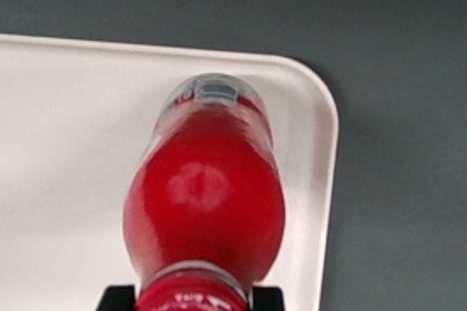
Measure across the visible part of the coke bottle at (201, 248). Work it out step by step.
True span: about 4.4 cm
Edges: (126, 248), (279, 248)
Span in the image = 279 - 126 = 153 px
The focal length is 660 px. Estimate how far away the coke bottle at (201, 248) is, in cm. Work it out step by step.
Distance = focal length * true span / span in the image = 660 * 4.4 / 153 = 19.0 cm
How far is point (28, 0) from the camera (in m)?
0.326
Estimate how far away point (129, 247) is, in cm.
19.1
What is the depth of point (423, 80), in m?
0.326
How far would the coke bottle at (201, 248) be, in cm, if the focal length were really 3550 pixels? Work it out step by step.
Distance = focal length * true span / span in the image = 3550 * 4.4 / 153 = 102.1 cm
